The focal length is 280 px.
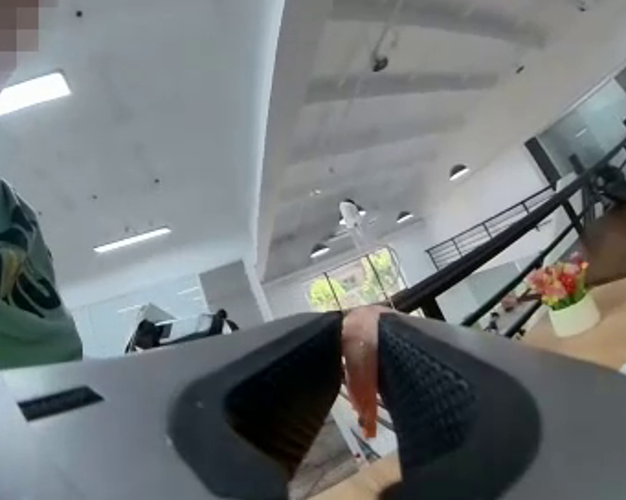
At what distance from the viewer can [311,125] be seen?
4201 millimetres

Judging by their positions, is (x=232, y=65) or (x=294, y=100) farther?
(x=232, y=65)

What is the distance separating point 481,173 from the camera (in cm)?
652.1

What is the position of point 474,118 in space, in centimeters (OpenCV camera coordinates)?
(417.5, -329.5, 580.8)

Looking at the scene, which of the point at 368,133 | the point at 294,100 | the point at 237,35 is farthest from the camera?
the point at 368,133

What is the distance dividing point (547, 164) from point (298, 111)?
22.740 feet

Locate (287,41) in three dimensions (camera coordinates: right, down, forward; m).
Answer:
(-0.146, -0.893, 0.995)

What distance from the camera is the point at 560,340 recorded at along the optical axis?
538 mm

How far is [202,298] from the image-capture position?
17.197 feet

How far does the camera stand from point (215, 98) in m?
3.059

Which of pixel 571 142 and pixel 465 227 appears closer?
pixel 571 142

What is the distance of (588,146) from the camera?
4.381 meters

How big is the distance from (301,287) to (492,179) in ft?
20.539

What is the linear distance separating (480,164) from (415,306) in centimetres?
698.6

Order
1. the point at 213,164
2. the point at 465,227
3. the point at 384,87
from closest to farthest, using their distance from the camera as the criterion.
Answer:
the point at 384,87 < the point at 213,164 < the point at 465,227

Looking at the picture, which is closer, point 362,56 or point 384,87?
point 362,56

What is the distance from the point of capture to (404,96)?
14.007 ft

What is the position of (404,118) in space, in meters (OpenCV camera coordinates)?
(1.868, -2.681, 5.030)

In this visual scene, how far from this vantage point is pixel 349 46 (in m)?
2.840

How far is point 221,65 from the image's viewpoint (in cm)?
258.5

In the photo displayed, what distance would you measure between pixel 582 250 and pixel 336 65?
11.324ft

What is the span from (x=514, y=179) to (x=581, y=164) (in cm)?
192.4

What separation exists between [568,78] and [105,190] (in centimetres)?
884.0
